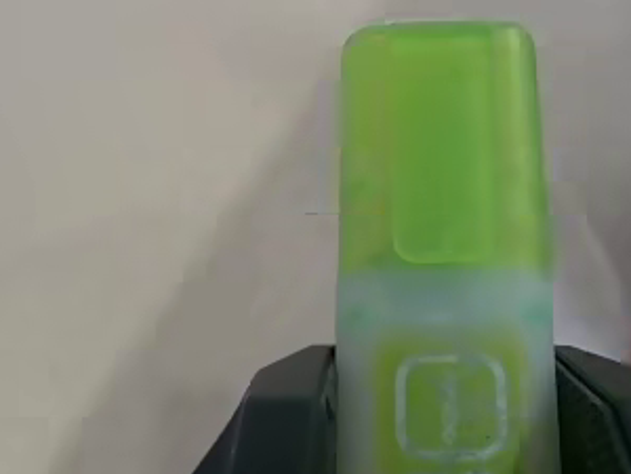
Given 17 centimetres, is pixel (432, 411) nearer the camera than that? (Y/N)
Y
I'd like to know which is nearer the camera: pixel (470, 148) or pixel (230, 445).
In the comparison between pixel (470, 148) and pixel (230, 445), the closer to the camera is pixel (230, 445).
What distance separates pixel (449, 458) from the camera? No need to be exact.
Seen from the camera, pixel (449, 458) lies at a depth of 8 centimetres.
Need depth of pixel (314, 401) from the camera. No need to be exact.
The depth at pixel (314, 401) is 8 centimetres.
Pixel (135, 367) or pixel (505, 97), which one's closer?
Of pixel (505, 97) and pixel (135, 367), the one in front from the camera's view is pixel (505, 97).
